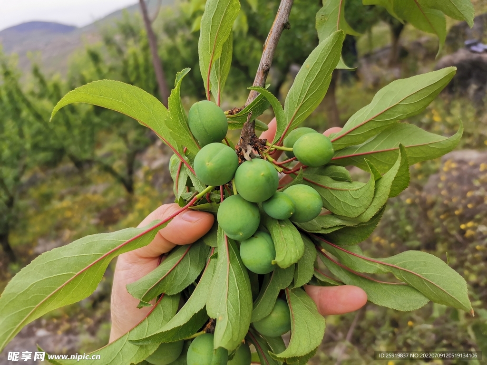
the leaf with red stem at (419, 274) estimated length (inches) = 4.1
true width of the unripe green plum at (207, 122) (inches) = 1.0
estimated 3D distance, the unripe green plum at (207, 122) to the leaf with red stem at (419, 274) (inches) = 6.5
